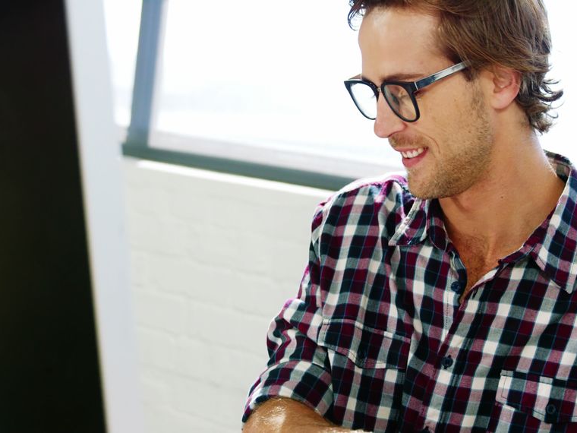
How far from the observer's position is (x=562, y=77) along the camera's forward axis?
5.47 feet

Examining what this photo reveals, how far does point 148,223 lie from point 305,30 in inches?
27.6

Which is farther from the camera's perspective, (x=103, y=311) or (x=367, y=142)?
(x=367, y=142)

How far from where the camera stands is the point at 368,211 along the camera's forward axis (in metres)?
1.32

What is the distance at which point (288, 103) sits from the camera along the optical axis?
2137mm

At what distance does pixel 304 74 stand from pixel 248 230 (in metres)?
0.45

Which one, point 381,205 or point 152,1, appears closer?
point 381,205

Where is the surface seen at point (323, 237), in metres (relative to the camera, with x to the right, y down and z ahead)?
(0.06, 0.04, 1.32)

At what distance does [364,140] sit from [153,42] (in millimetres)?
768

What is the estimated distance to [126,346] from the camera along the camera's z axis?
0.41 meters

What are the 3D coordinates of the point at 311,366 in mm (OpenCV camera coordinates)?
(38, 244, 1249)

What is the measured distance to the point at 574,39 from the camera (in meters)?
1.65

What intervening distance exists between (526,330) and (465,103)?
367 millimetres

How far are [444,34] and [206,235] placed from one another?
3.57 ft

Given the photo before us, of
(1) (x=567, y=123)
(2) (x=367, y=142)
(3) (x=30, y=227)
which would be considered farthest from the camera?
(2) (x=367, y=142)

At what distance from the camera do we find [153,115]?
7.71 ft

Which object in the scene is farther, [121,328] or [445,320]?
[445,320]

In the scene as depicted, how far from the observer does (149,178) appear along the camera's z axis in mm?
2171

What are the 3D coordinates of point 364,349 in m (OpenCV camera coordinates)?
(0.12, 0.22, 1.25)

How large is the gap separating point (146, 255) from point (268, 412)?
1118 millimetres

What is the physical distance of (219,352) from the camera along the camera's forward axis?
214cm

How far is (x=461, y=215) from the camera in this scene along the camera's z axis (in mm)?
1269

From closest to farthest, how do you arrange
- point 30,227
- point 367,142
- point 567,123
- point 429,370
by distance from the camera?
point 30,227
point 429,370
point 567,123
point 367,142
